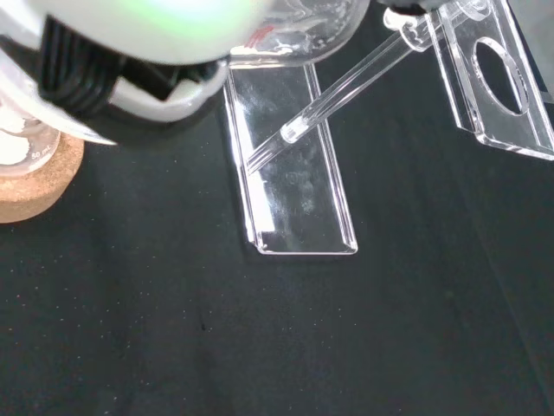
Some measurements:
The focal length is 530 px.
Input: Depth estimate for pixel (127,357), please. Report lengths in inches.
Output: 11.3 inches or so.
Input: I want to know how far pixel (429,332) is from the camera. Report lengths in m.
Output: Depth: 0.432 meters.
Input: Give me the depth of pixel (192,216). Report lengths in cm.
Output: I'd estimate 34.3 centimeters.
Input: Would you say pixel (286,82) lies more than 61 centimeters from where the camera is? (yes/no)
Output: no
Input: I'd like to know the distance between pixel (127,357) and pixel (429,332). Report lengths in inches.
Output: That's roughly 9.9 inches.
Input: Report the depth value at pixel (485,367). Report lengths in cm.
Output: 45.6 centimeters.
